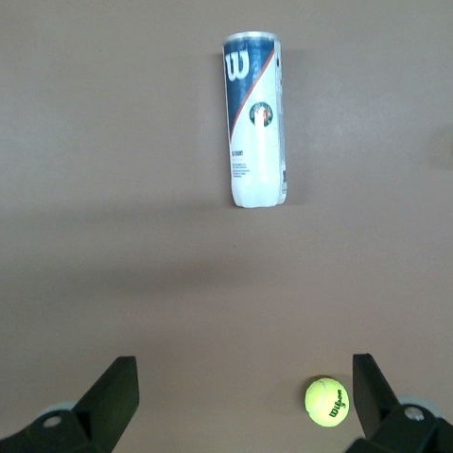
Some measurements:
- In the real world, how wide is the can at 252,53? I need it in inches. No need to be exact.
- Around 3in, I'd say.
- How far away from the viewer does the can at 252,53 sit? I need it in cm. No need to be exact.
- Looks like 43cm.
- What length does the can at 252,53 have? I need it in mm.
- Maybe 210mm.
